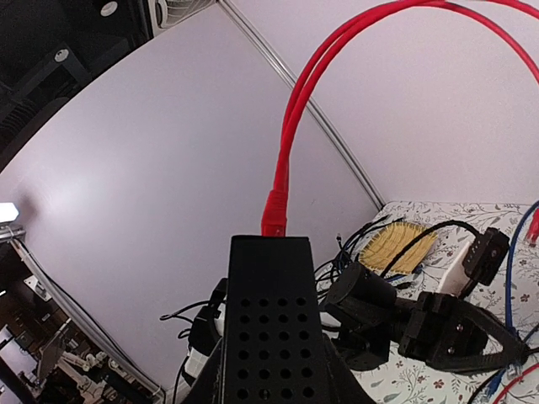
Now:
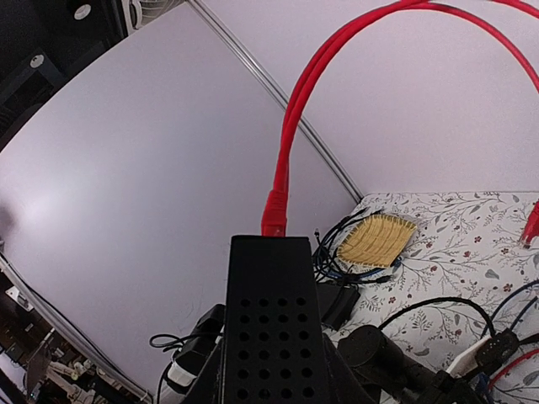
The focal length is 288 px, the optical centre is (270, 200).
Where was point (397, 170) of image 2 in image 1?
[421, 178]
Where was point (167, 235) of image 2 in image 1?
[190, 232]
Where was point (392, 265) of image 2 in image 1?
[413, 272]
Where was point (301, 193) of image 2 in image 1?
[325, 197]
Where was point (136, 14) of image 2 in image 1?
[161, 13]
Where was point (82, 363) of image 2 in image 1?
[95, 355]
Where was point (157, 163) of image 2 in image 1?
[183, 161]
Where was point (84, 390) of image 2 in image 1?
[94, 382]
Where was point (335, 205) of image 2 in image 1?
[357, 211]
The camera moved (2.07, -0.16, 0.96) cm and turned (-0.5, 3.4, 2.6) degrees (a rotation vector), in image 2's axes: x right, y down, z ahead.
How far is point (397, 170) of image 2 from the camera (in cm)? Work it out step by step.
Same point in image 1: (421, 178)
Lens distortion: too large to triangulate
Depth ≈ 75.7 cm
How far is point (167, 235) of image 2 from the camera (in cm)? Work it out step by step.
Same point in image 1: (190, 232)
Lens distortion: too large to triangulate
Depth ≈ 80.8 cm
